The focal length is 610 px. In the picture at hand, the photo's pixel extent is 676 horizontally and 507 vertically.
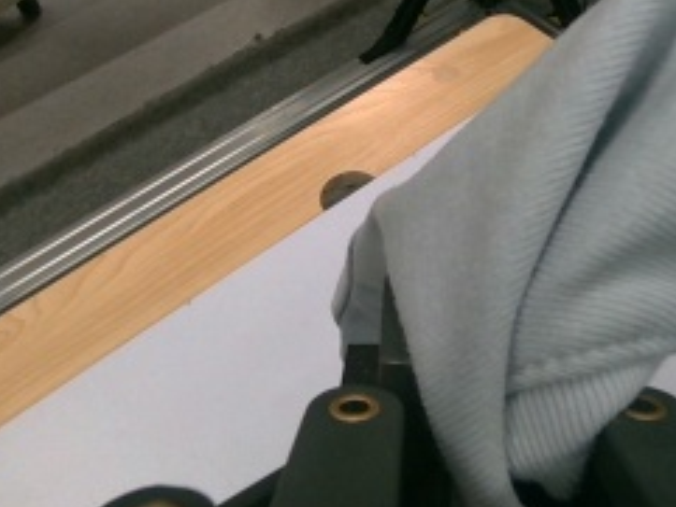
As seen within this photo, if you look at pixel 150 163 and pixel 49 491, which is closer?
pixel 49 491

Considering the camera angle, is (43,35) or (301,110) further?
(43,35)

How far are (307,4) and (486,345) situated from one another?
1.647 meters

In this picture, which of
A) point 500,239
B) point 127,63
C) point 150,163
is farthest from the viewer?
point 127,63

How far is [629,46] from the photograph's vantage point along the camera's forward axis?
62 millimetres

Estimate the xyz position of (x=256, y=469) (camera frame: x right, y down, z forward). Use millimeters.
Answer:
(-47, 128, 360)

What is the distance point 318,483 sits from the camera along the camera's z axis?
6.1 cm

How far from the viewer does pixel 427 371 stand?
0.253ft

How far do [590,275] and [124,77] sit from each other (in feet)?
5.250

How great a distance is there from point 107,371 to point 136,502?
0.376 meters

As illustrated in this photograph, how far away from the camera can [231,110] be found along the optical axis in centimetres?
142.1

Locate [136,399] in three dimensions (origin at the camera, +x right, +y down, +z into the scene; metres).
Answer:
(-0.127, 0.093, 0.396)

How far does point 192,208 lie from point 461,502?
45.1 centimetres

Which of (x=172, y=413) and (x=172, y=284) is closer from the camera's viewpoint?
(x=172, y=413)

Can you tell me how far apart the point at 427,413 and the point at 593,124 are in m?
0.041

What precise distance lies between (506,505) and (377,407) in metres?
0.020

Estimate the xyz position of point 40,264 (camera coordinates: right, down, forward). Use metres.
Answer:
(-0.574, 0.023, 1.240)

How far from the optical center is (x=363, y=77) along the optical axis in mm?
1410

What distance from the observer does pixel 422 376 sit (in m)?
0.078

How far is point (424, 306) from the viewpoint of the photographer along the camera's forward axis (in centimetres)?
8.0

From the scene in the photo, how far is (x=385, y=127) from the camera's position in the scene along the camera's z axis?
52.2 cm

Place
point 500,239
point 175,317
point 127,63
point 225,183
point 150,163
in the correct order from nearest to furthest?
point 500,239 → point 175,317 → point 225,183 → point 150,163 → point 127,63

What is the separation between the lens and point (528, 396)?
7.1cm
